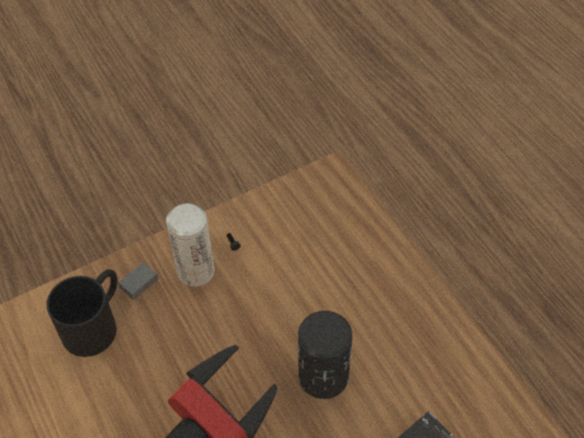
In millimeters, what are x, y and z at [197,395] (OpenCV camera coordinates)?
(-110, 206, 1034)

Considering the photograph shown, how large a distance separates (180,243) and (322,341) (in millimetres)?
237

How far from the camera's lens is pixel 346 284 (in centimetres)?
125.6

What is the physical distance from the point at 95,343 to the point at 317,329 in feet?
1.01

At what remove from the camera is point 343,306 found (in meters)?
1.24

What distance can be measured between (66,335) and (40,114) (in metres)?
1.68

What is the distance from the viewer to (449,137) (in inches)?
103.11

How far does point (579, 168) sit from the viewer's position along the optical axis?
2.55 meters

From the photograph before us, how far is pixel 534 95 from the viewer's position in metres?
2.71

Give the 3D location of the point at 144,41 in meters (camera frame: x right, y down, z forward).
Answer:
(-0.476, -0.574, 2.873)

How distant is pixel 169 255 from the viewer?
4.224ft

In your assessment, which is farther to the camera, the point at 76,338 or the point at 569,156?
the point at 569,156

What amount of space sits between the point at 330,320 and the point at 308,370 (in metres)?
0.07

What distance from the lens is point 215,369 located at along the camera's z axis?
1068 millimetres

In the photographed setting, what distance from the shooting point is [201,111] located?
2.69 m

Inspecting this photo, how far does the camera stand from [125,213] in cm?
247.1

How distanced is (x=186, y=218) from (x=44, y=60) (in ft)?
6.09

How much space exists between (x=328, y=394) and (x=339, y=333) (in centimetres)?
10.9

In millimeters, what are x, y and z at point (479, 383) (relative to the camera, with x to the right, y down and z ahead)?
(245, 215, 1165)
